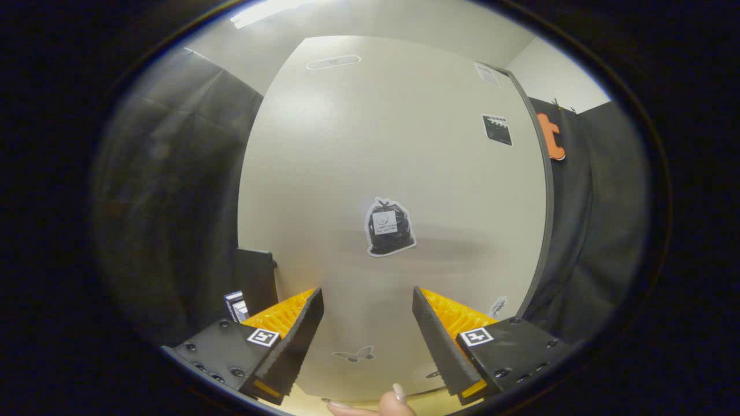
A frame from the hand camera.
pixel [465, 158] z distance from camera ... 15 cm
camera range to the black bag at pixel [389, 226] ... 15 cm
distance between the small printed card at pixel [236, 305] and the black bag at pixel [389, 226] ... 55 cm
